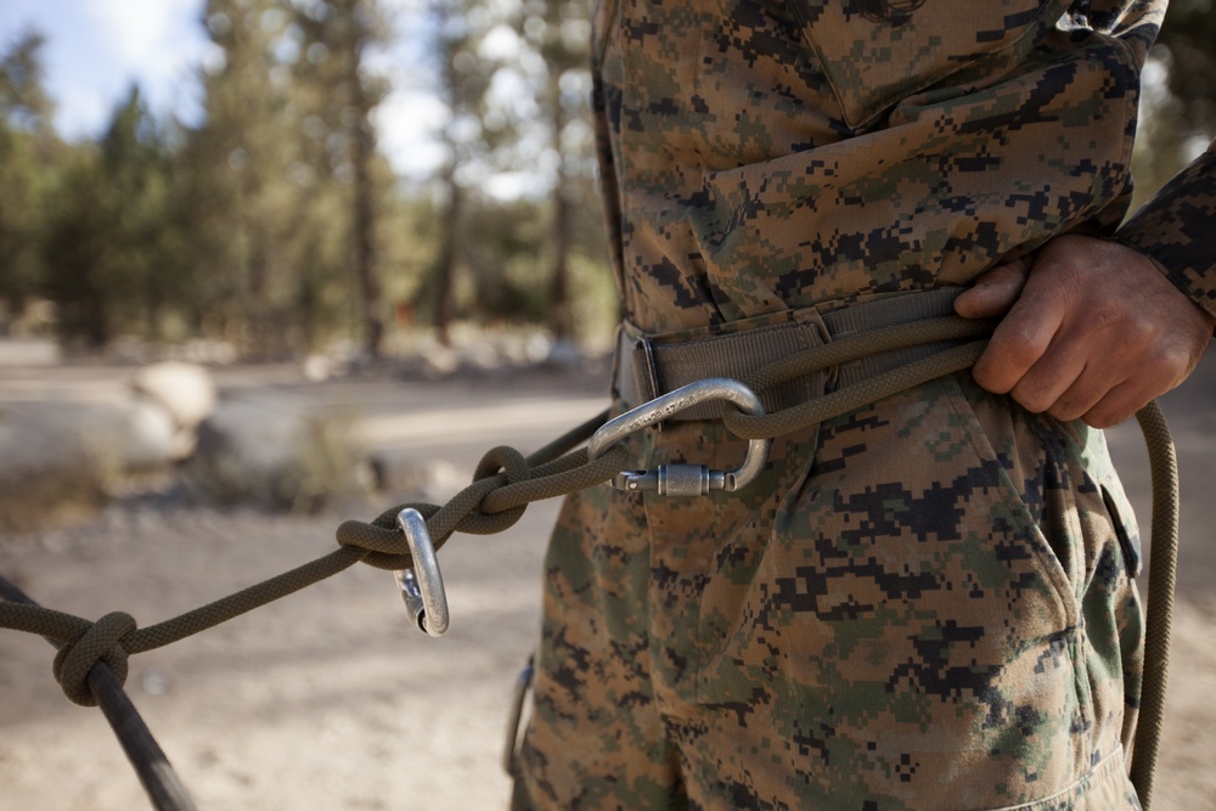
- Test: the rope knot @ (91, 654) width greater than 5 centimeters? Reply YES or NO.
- NO
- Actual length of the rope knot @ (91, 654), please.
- 5.7 centimeters
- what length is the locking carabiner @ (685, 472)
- 10.6 centimeters
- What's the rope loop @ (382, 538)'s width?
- 3.3 centimeters
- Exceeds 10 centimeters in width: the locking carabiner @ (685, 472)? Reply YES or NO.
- NO
